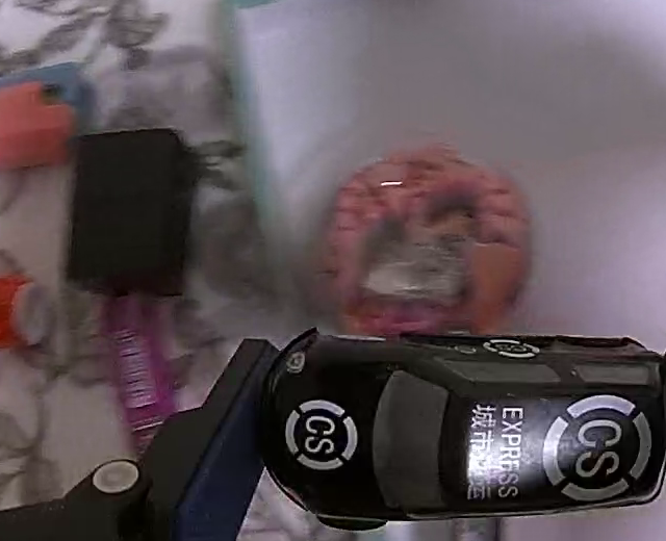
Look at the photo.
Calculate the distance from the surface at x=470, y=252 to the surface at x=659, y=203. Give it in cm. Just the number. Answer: 8.0
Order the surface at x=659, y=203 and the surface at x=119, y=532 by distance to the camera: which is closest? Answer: surface at x=119, y=532
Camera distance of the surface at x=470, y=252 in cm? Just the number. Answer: 17.8
